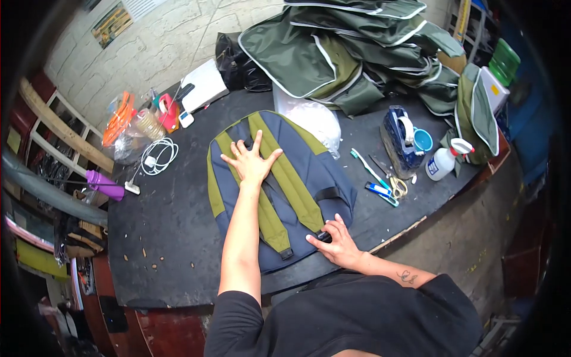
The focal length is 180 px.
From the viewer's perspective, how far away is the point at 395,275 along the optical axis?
0.31 metres

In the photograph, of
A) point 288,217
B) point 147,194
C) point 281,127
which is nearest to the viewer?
point 288,217

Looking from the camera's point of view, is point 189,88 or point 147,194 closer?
point 147,194

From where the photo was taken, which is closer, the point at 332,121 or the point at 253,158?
the point at 253,158

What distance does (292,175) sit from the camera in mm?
480

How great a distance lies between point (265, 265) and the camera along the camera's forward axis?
1.386 ft

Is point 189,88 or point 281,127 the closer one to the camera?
point 281,127

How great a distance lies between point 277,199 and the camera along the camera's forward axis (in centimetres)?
47.6

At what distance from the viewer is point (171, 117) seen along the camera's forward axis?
0.71m

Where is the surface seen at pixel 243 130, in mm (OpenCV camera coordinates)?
(-116, -141, 533)

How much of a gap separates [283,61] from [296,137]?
32.8 cm

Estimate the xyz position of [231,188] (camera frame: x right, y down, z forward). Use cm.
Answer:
(-13.6, 3.0, 48.5)

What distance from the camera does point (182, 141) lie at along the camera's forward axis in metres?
0.70

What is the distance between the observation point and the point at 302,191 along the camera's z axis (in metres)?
0.46

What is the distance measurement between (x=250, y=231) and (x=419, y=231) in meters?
1.37

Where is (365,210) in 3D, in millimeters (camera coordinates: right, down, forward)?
(234, 93, 471)

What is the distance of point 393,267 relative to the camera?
337 mm

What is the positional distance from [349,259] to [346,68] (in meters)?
0.55

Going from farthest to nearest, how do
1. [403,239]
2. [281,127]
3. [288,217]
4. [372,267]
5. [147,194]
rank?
[403,239], [147,194], [281,127], [288,217], [372,267]

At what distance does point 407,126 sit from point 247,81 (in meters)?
0.65

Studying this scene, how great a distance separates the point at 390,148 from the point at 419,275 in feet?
1.27

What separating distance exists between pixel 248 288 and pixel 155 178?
0.64 m

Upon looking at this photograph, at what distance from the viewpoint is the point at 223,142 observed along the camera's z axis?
20.55 inches
